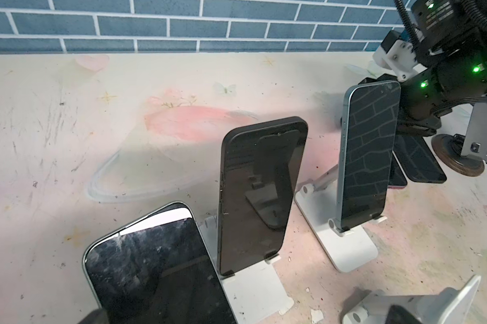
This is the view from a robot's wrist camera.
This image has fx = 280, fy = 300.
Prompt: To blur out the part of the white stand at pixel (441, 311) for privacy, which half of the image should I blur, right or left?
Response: right

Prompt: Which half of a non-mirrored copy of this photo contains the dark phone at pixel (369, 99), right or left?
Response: right

